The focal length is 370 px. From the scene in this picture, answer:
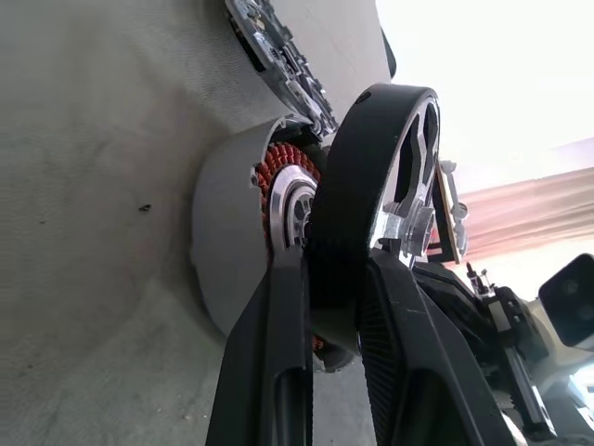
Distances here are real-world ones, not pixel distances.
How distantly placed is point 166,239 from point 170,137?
3.4 centimetres

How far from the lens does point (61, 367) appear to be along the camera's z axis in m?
0.077

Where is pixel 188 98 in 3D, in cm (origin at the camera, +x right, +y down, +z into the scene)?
(-3.9, -4.6, 13.2)

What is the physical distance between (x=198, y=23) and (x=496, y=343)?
22.0 centimetres

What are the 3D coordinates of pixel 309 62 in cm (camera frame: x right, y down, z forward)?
(0.9, -11.7, 26.1)

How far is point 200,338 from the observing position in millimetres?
116

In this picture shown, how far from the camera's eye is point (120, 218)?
97 mm

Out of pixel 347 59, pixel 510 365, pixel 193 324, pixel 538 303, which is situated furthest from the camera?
pixel 347 59

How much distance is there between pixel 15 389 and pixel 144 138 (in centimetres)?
7.1

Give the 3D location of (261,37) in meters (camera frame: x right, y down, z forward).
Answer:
(-0.014, -0.074, 0.142)

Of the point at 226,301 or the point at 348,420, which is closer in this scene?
the point at 226,301

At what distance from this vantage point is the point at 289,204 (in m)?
0.132

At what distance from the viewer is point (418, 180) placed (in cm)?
13.8

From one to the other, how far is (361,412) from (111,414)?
0.548ft

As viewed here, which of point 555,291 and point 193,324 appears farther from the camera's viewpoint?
point 555,291

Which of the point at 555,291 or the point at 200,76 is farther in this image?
the point at 555,291

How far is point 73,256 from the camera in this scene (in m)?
0.084

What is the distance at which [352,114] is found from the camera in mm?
94

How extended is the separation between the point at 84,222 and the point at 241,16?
9.7 centimetres

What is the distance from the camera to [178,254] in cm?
11.4

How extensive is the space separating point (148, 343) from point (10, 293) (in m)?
0.037

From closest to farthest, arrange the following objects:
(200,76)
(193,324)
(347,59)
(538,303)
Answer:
(193,324) → (200,76) → (538,303) → (347,59)

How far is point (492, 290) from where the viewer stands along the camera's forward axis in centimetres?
23.5
